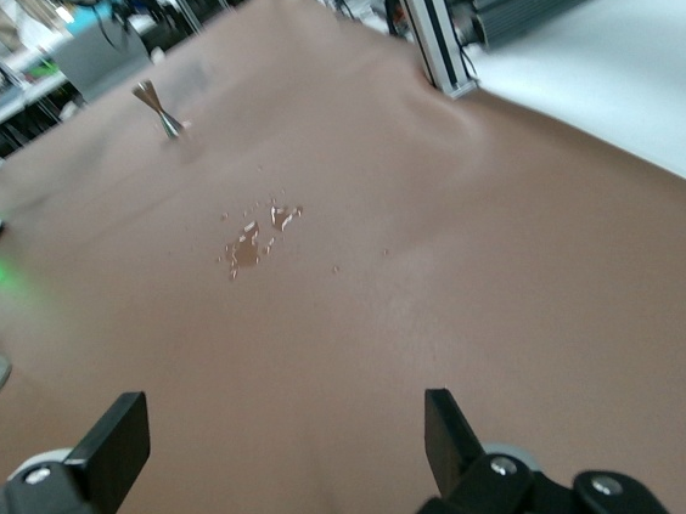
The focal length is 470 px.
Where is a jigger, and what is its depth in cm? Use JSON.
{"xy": [144, 91], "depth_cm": 96.0}
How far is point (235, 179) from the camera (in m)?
0.754
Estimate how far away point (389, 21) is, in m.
0.887
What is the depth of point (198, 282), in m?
0.605
